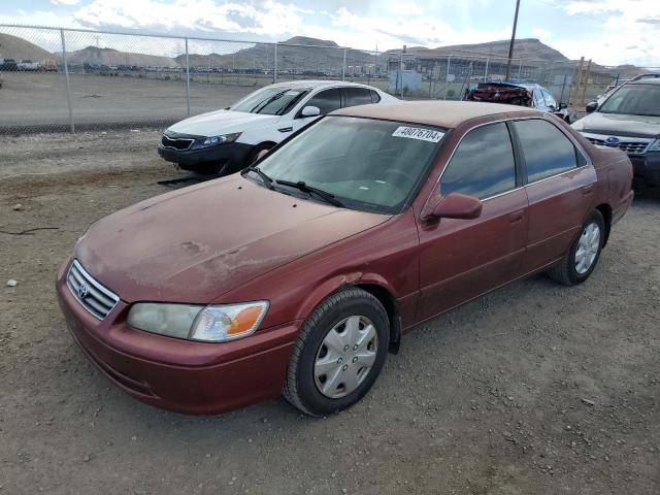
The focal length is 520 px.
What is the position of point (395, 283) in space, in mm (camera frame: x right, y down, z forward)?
(371, 202, 2945)

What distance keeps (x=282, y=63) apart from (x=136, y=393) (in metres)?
17.4

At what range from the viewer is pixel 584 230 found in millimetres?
4422

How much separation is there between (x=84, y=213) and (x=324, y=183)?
3.92m

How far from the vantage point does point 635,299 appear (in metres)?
4.43

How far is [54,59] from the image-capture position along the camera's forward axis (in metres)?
14.2

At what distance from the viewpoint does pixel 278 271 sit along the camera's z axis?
2.50 metres

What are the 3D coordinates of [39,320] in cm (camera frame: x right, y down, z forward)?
(-206, 51, 368)

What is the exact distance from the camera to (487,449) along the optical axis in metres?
2.66

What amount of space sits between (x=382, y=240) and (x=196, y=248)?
39.2 inches

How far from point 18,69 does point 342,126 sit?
1502 cm

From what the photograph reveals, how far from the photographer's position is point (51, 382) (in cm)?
304

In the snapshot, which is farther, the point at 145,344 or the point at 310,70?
the point at 310,70

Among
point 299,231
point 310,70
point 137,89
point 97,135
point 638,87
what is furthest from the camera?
point 137,89

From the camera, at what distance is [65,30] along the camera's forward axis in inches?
446

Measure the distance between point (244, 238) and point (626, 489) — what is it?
87.1 inches

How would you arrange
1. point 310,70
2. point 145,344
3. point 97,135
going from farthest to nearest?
point 310,70
point 97,135
point 145,344

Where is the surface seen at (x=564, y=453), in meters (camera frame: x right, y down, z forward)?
(1.19, 1.05, 2.64)

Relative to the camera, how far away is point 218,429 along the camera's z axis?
2.76m

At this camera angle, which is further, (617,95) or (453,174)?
(617,95)

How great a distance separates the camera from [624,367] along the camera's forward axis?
3.44 meters

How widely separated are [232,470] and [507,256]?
7.55 feet
